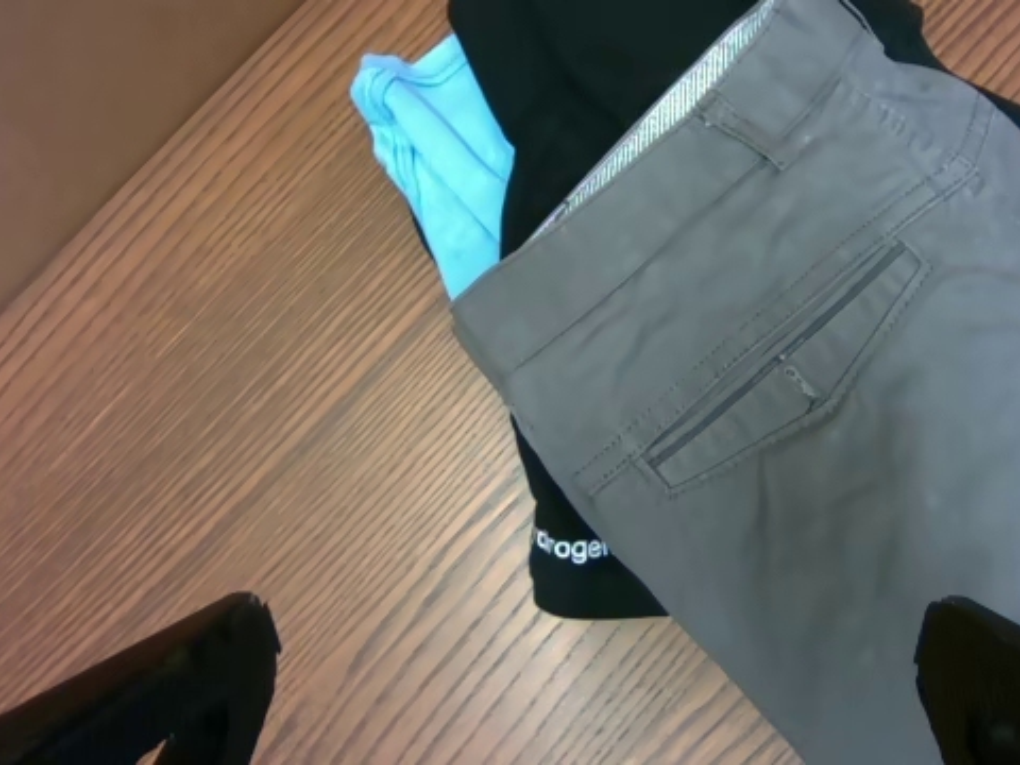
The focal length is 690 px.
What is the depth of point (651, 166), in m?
0.285
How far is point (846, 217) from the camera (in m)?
0.266
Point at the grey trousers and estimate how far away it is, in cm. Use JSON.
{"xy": [921, 383], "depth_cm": 25.1}
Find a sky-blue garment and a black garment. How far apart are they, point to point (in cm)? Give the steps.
Sky-blue garment: pixel (432, 158), depth ≈ 32.0 cm
Black garment: pixel (602, 564), depth ≈ 28.3 cm
Difference across the image ≈ 19.5 cm
Depth difference = 32.0 − 28.3 = 3.7 cm
Total distance = √(difference across the image² + depth difference²) = √(19.5² + 3.7²) = 19.8 cm
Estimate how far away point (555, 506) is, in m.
0.286
